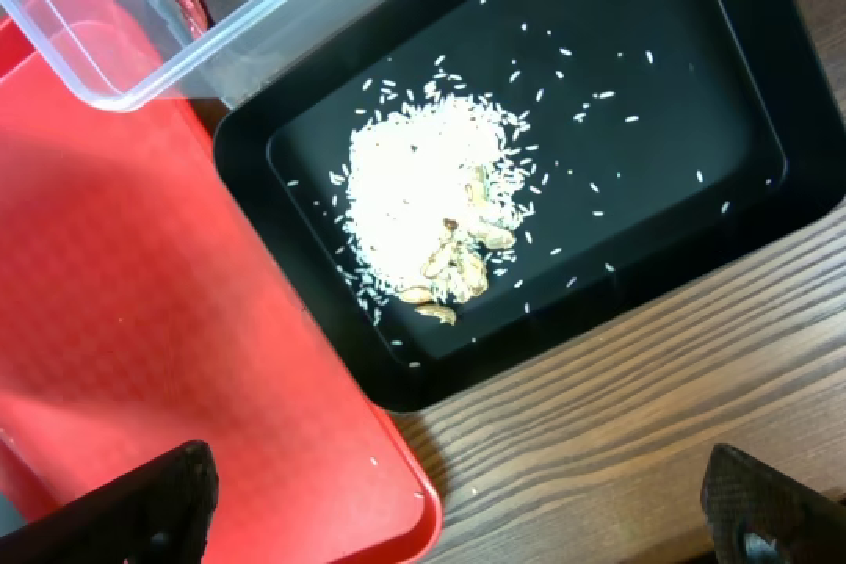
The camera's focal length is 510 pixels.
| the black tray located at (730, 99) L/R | Right. |
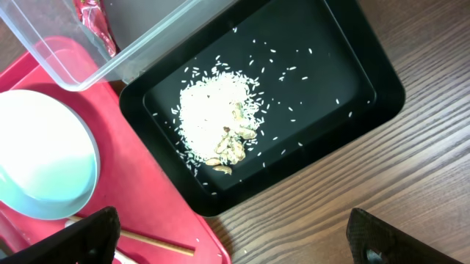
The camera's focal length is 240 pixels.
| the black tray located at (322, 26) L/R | Right. |
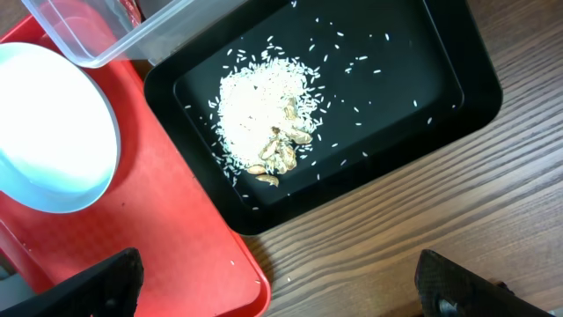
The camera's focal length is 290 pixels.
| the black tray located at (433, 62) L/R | Right. |
